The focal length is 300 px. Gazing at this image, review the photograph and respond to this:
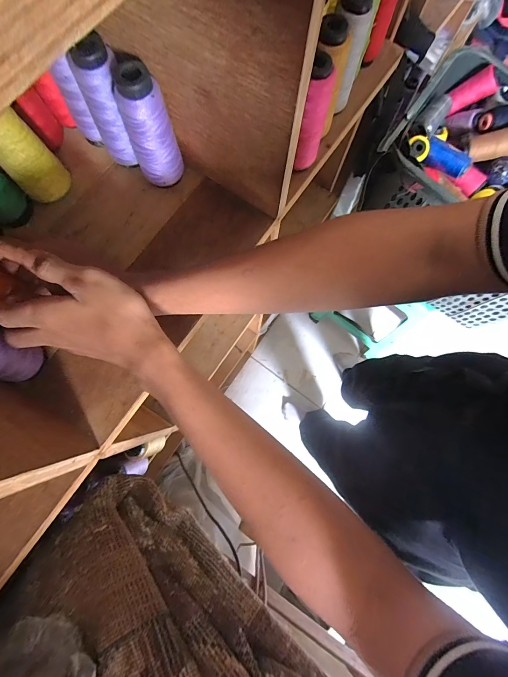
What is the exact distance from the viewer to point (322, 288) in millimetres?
247

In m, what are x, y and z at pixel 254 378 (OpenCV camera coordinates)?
(0.001, 0.169, 1.281)

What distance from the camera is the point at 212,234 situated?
364mm

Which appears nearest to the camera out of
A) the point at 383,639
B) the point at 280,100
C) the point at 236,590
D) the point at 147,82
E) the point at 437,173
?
the point at 383,639

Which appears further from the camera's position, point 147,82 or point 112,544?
point 112,544

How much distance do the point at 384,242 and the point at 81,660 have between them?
46.7 cm

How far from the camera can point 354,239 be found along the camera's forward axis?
224 millimetres

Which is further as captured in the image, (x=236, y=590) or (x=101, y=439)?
(x=236, y=590)

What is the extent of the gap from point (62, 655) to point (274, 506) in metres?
0.305

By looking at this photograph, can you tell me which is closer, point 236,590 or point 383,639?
point 383,639

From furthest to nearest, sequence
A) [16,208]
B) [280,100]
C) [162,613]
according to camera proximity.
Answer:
[16,208] → [162,613] → [280,100]

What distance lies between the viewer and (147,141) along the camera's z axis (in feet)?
1.007

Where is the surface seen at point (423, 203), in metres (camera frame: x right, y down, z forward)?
(0.345, -0.274, 0.618)

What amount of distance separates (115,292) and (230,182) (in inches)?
8.36

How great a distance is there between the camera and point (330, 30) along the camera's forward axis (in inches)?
11.31

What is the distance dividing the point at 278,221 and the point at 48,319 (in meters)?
0.277

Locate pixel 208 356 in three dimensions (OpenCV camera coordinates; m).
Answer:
(-0.096, 0.039, 0.637)

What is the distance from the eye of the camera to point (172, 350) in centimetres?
23.7

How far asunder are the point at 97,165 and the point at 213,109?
18.0 cm

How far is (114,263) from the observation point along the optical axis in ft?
1.135

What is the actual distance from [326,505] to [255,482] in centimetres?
6.0

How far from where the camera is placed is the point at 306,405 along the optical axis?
4.175 feet

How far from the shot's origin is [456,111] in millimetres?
707
